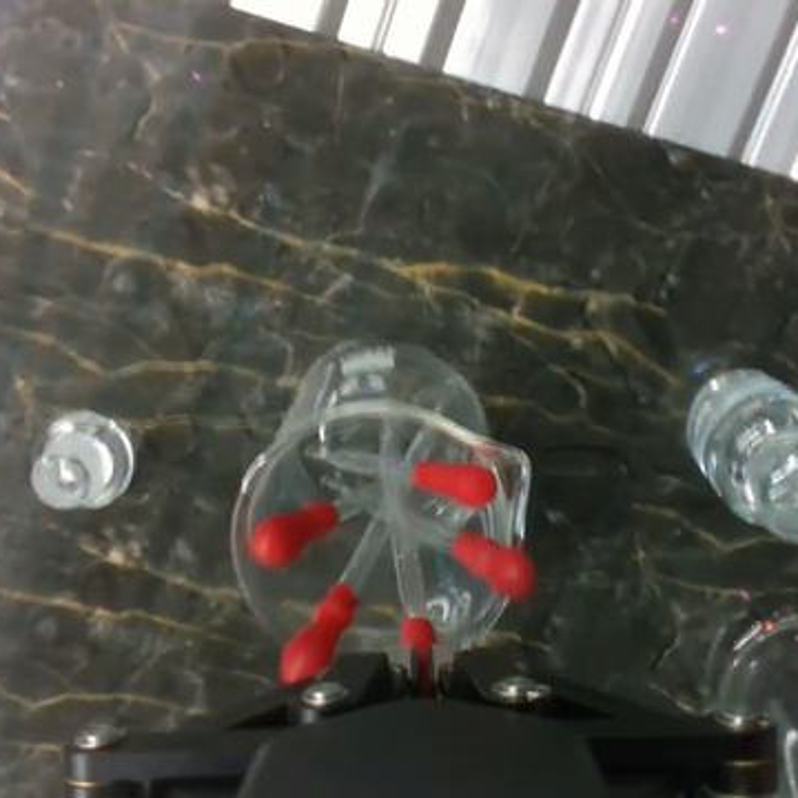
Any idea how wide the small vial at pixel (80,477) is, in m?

about 0.034 meters

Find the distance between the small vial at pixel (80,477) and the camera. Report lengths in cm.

about 38.8 centimeters

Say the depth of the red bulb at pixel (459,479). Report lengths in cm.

about 29.9 centimeters

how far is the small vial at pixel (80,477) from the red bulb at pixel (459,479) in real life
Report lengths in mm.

about 170 millimeters

